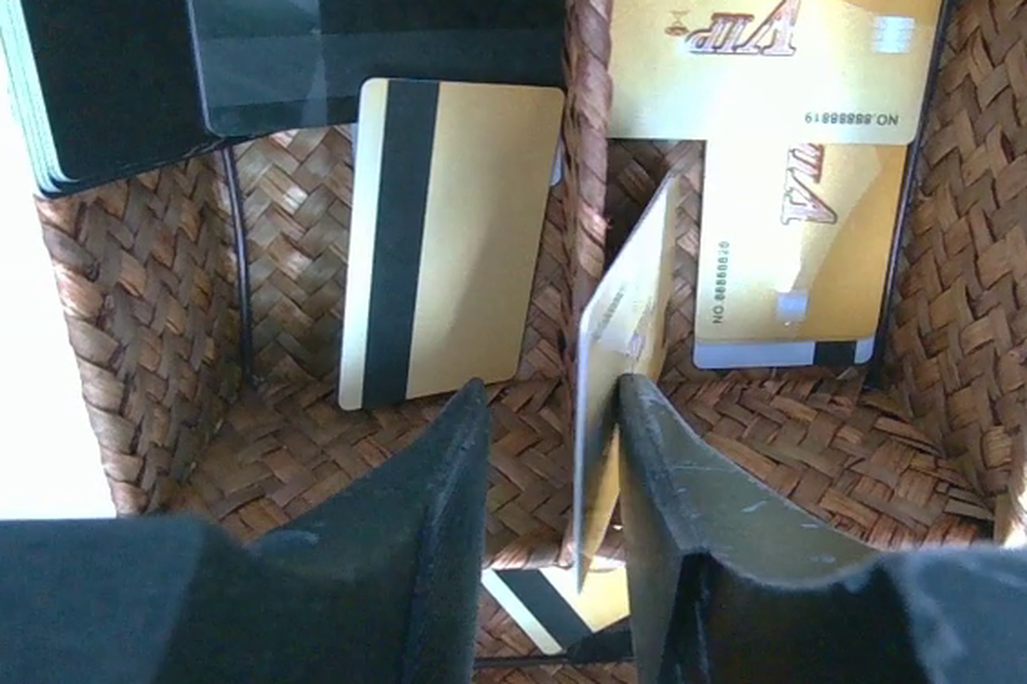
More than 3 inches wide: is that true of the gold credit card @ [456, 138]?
no
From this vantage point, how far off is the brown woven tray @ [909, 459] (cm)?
The depth is 20.4 centimeters.
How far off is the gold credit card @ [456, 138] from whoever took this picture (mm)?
It's about 191 millimeters away.
